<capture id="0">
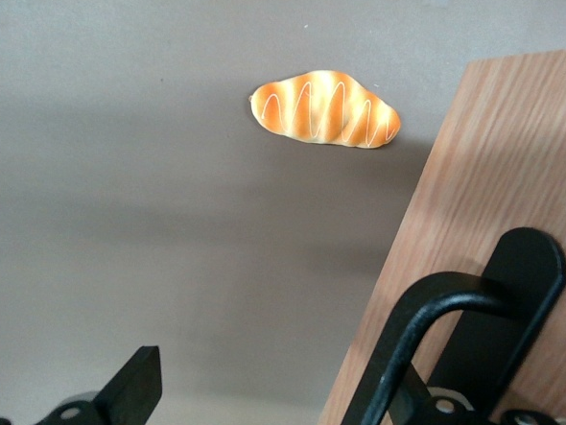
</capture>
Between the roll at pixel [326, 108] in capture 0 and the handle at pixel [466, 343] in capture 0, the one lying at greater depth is the roll.
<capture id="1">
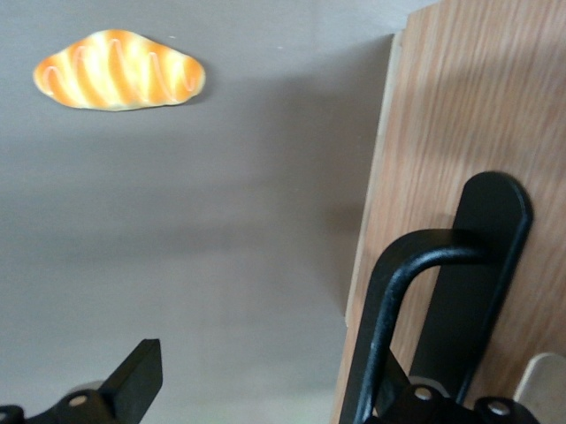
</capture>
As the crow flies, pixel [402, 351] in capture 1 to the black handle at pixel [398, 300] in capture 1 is 3 in.
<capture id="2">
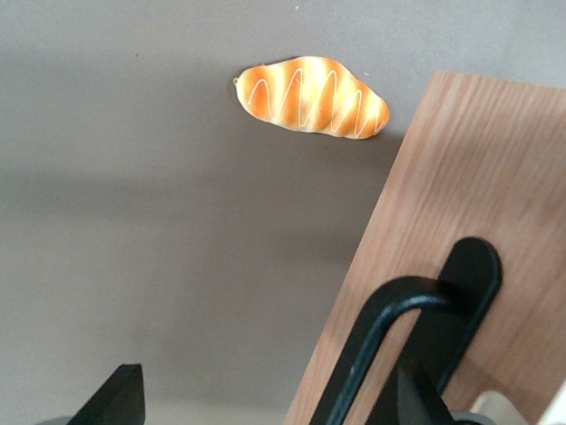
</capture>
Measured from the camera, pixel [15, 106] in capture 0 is 13 in away.
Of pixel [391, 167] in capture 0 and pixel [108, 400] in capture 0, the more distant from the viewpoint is pixel [391, 167] in capture 0.
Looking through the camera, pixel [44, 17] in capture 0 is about 12 in away.
